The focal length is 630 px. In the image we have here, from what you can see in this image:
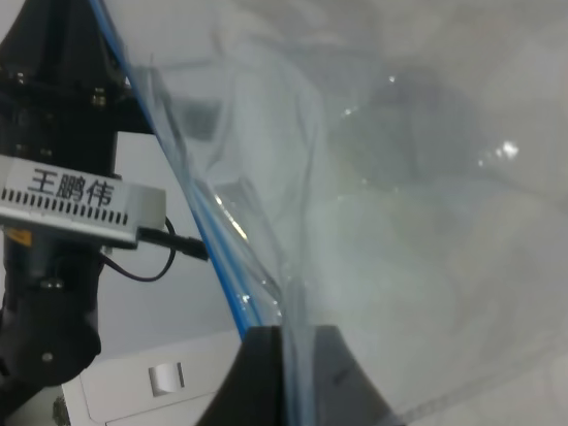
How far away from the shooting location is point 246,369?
9.7 centimetres

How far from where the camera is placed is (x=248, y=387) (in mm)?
92

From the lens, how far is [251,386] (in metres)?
0.09

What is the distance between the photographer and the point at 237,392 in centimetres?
9.1

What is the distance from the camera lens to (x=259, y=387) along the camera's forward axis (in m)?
0.09
